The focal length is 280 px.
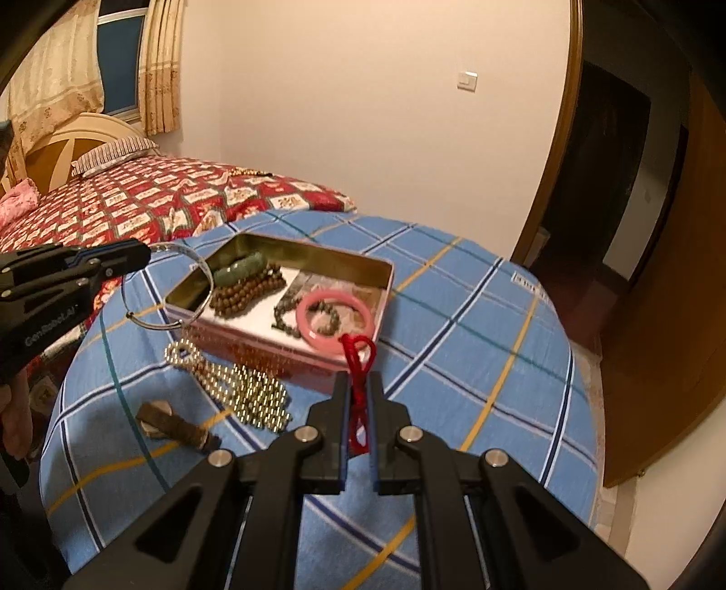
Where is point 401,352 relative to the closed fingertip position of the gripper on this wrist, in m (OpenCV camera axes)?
(0.043, 0.004, 0.129)

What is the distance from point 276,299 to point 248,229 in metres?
0.164

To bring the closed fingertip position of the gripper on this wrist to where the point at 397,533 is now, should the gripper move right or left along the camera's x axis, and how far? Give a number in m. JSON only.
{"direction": "right", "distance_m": 0.026}

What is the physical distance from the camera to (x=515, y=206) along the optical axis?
105.7 centimetres

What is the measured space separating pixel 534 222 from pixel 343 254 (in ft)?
3.846

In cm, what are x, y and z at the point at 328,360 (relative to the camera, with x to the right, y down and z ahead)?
(-1.8, 3.6, 19.2)

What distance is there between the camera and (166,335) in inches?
9.23

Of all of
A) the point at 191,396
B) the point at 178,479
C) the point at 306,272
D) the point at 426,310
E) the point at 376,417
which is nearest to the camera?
the point at 376,417

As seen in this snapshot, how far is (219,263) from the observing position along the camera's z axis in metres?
0.292

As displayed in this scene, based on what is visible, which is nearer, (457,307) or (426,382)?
(426,382)

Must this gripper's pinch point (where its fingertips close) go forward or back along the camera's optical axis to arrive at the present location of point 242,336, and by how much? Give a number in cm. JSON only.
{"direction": "forward", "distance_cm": 7.1}

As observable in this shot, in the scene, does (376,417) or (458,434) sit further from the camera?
(458,434)

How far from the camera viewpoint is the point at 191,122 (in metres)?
1.607

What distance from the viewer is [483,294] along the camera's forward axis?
1.097 ft

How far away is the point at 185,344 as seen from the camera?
223mm

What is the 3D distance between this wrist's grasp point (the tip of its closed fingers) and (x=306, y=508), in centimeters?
9.9

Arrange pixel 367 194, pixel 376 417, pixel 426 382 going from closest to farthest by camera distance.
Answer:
1. pixel 376 417
2. pixel 426 382
3. pixel 367 194

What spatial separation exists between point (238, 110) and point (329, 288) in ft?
7.177

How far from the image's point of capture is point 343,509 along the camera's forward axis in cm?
14.7

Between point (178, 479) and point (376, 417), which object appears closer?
point (376, 417)

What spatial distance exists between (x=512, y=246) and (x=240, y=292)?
1.295 metres

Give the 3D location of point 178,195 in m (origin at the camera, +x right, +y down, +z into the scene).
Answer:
(-0.397, -0.257, 0.497)

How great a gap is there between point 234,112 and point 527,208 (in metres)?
2.156

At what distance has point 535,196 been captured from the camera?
97.6 centimetres

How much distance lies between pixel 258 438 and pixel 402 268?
0.269m

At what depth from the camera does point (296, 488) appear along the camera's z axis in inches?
2.18

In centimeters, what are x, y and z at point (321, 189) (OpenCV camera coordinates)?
(-8.5, -31.0, 67.2)
